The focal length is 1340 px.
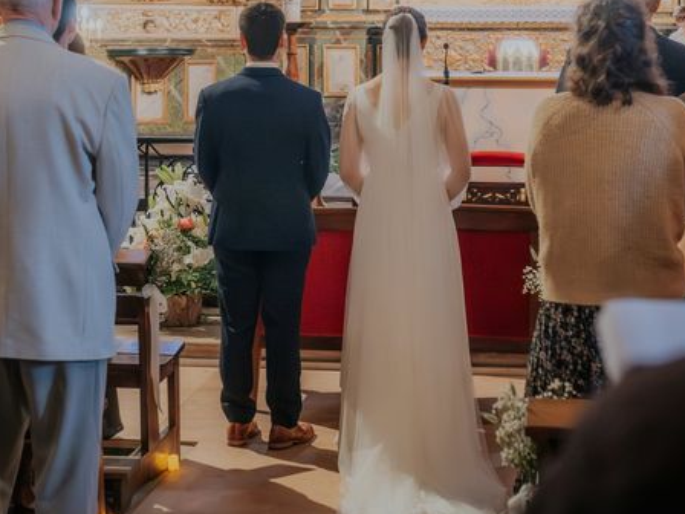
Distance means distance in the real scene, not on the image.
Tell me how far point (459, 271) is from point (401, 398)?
50cm

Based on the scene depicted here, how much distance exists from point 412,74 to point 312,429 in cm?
176

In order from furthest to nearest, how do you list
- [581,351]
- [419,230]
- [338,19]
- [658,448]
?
1. [338,19]
2. [419,230]
3. [581,351]
4. [658,448]

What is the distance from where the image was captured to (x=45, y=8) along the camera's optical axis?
342 centimetres

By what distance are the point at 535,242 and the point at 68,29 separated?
12.1 feet

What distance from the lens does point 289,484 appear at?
5.09 m

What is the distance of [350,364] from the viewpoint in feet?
16.1

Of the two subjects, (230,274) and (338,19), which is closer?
(230,274)

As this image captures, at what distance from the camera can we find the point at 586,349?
3.80 meters

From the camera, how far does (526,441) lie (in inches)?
141

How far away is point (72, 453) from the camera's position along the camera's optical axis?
3.47m

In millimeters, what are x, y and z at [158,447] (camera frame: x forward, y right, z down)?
(5126, -702, 724)

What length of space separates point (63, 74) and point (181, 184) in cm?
433

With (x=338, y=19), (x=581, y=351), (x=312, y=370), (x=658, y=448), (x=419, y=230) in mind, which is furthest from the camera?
(x=338, y=19)

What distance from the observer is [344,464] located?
4934 mm

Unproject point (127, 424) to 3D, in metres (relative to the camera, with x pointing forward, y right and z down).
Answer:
(6.06, -0.97, 0.75)

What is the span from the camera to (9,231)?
3354 mm

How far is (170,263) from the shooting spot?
7.55 meters

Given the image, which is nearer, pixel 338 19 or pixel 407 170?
pixel 407 170

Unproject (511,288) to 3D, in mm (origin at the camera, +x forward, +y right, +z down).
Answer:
(7048, 883, 163)

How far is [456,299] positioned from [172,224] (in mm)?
3110

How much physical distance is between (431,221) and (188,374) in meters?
2.63

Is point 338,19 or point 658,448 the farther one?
point 338,19
